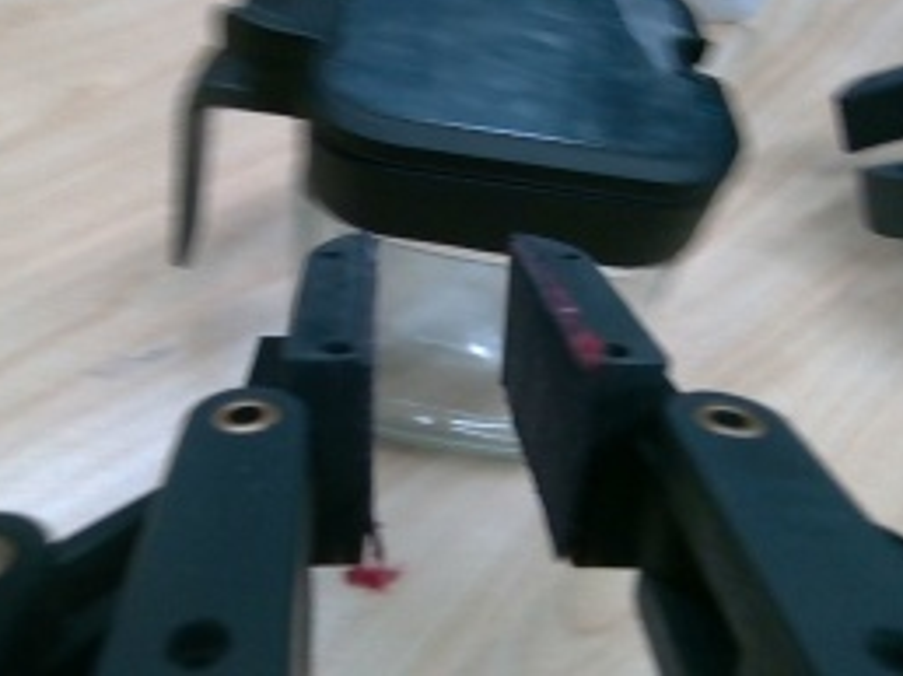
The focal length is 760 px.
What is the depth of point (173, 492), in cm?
6.1
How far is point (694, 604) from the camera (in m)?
0.069
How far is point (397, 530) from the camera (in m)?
0.163
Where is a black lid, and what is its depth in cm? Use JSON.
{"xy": [495, 85], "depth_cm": 13.3}
